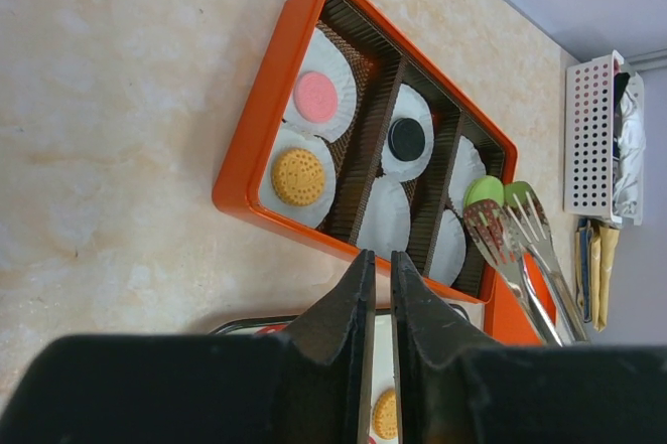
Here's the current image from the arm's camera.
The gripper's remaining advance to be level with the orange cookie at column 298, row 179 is 16.6 centimetres.
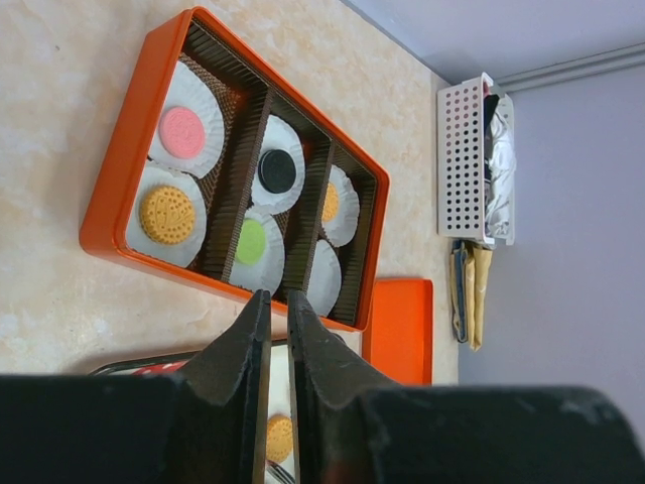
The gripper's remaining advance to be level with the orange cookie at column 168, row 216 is 16.5 centimetres.
